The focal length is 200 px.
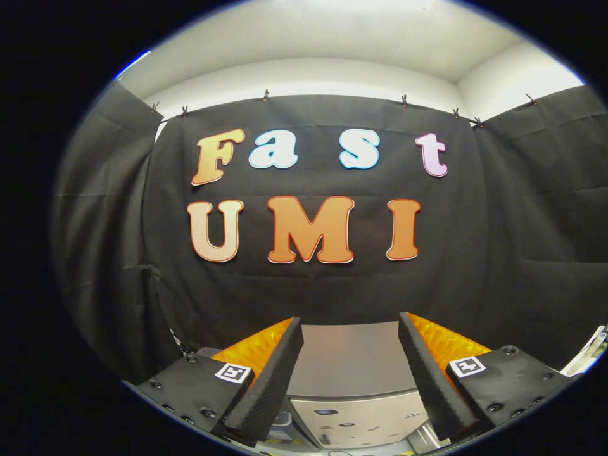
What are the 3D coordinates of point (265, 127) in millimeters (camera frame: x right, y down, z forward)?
(-230, -593, 935)

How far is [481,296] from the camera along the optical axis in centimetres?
79.1

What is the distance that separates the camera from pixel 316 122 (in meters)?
0.919

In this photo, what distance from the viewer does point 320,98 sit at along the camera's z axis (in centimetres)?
92.9

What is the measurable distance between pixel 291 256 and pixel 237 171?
0.536 m

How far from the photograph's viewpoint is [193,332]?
0.919 m

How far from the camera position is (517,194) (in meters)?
0.609

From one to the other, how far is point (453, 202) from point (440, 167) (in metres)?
0.233

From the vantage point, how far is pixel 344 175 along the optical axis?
35.23 inches

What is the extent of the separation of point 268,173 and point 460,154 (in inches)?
43.05

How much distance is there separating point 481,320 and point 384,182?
114.2 centimetres

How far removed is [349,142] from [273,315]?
102.0cm

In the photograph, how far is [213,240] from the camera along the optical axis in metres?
0.926

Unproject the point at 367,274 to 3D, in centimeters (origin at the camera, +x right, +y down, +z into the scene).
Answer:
(27.9, 24.2, 86.3)

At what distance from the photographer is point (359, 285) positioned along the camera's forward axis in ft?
2.833

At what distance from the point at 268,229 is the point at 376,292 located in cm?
59.3

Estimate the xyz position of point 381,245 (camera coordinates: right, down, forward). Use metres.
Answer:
(0.344, 0.090, 0.864)

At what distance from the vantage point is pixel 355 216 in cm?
87.8
